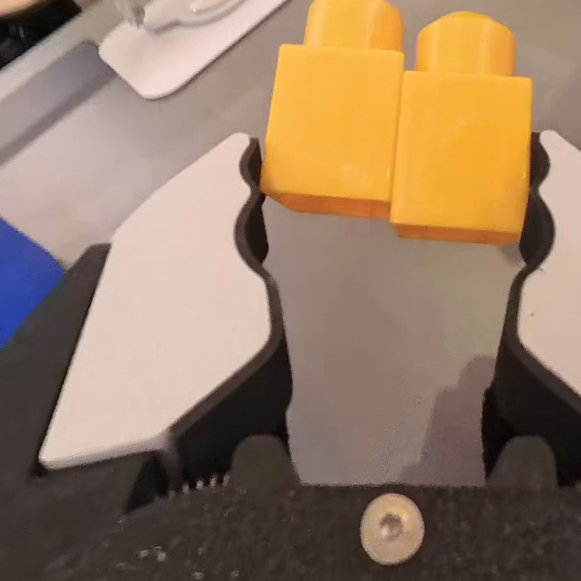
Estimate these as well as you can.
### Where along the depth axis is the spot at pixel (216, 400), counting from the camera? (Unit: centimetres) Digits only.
7.3

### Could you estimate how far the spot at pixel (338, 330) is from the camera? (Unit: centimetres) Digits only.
25.2

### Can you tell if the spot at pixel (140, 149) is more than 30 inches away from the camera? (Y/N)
N

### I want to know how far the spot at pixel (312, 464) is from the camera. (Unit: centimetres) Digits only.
23.2

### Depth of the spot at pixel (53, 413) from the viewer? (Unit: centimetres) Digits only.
7.6

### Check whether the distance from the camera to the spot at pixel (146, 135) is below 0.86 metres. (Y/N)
Y

